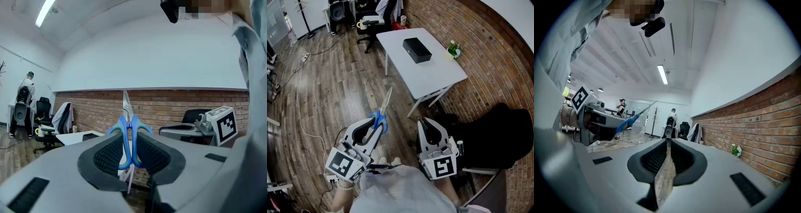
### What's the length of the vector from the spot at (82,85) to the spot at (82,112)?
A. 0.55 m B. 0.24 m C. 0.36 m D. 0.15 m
A

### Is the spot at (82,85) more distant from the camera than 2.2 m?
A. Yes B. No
B

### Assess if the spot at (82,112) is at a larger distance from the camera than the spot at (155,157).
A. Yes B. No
A

